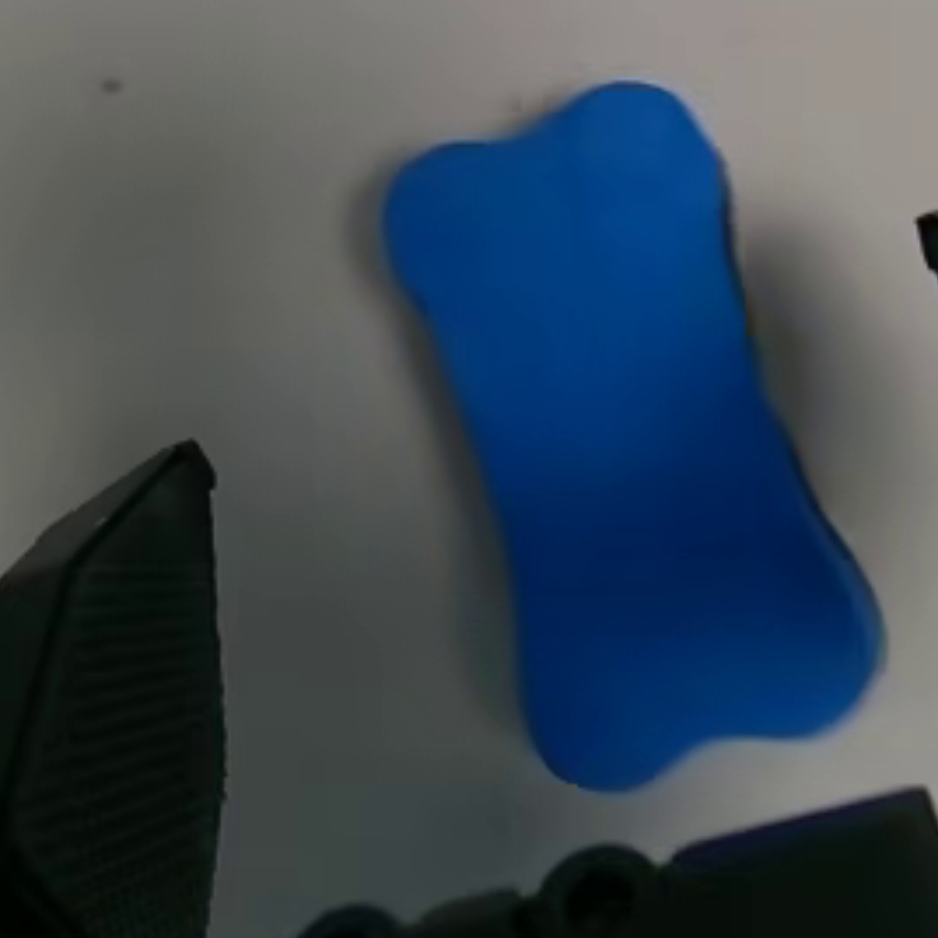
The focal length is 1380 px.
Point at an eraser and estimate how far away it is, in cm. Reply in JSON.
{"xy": [631, 442], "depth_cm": 14.0}
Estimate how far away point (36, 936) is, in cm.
8.1
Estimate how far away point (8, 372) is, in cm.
15.6
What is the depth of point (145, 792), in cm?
9.7
